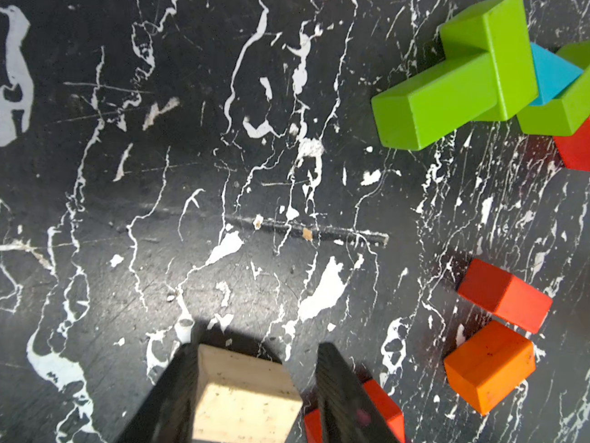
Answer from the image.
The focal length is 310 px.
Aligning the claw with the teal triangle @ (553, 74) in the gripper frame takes 18 centimeters right and 6 centimeters up.
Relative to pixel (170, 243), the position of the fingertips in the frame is lower.
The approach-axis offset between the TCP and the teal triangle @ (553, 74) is 13 centimeters.
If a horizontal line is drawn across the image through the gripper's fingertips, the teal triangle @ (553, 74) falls above it.
